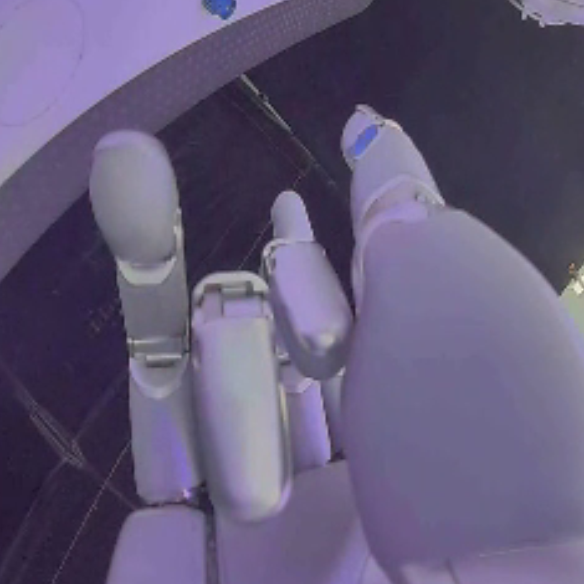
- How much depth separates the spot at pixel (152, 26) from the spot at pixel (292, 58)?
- 70.1 centimetres
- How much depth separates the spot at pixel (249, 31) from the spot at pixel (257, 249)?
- 50.5 centimetres
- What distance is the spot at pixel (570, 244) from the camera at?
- 85.3 centimetres
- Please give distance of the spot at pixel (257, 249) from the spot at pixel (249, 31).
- 52.6 centimetres
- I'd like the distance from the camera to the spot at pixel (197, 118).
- 86.2 centimetres
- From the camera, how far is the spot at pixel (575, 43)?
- 62.2 centimetres
